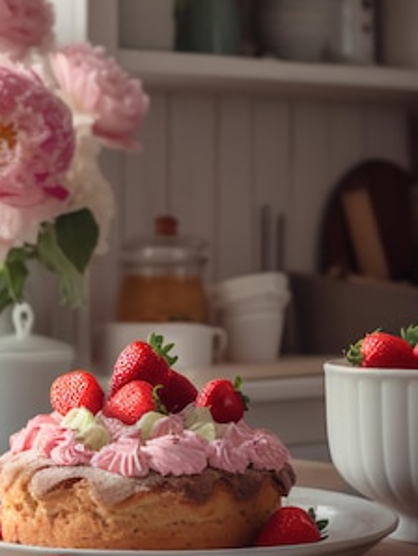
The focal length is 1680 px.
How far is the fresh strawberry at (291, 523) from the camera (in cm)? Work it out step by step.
Edges: (262, 528), (326, 524)
Physical size ~ 4.3 cm
Apparent size = sqrt((326 - 262)**2 + (528 - 524)**2) = 64 px
Depth = focal length * physical size / apparent size = 1680 * 4.3 / 64 = 112.9 cm
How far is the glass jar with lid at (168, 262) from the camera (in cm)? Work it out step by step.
Edges: (163, 214), (163, 323)
Physical size ~ 14.5 cm
Apparent size = 323 - 214 = 109 px
Depth = focal length * physical size / apparent size = 1680 * 14.5 / 109 = 223.5 cm
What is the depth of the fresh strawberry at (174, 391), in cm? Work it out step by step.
Edges: (169, 371), (194, 403)
Physical size ~ 2.9 cm
Apparent size = sqrt((194 - 169)**2 + (403 - 371)**2) = 41 px
Depth = focal length * physical size / apparent size = 1680 * 2.9 / 41 = 118.8 cm
